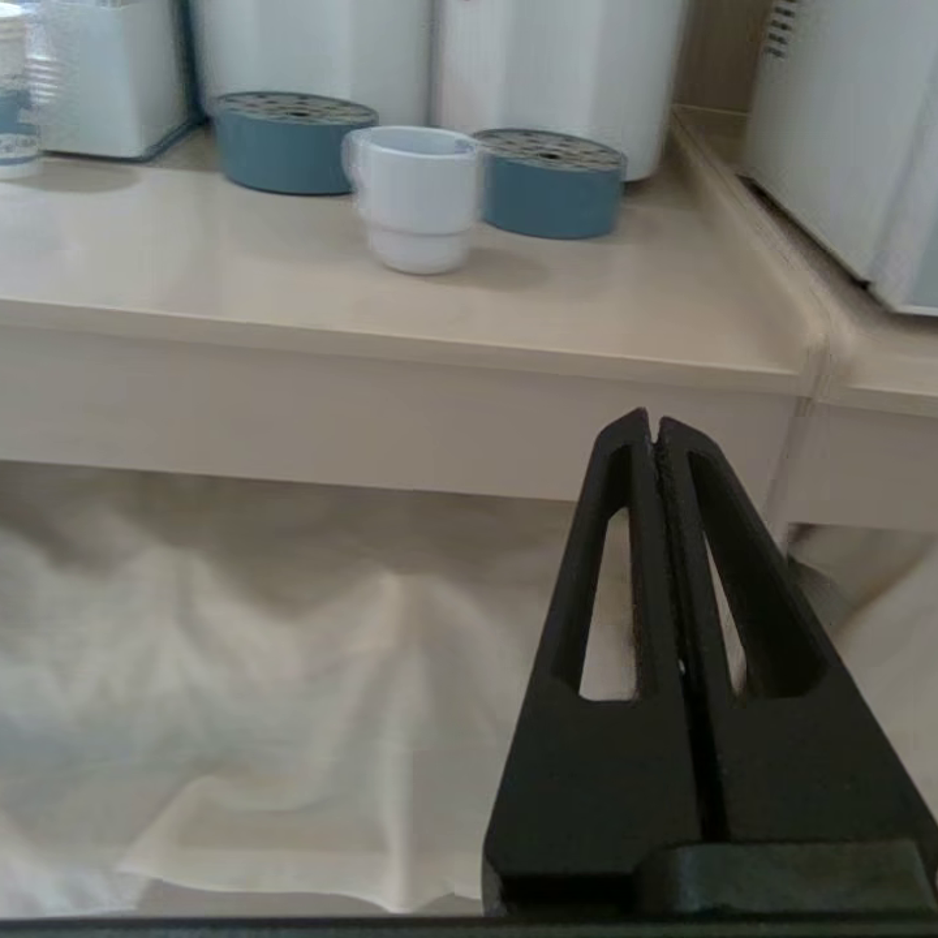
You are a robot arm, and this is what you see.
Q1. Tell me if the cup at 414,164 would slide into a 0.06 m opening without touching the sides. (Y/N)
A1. N

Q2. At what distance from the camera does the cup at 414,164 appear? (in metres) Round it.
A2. approximately 0.49 m

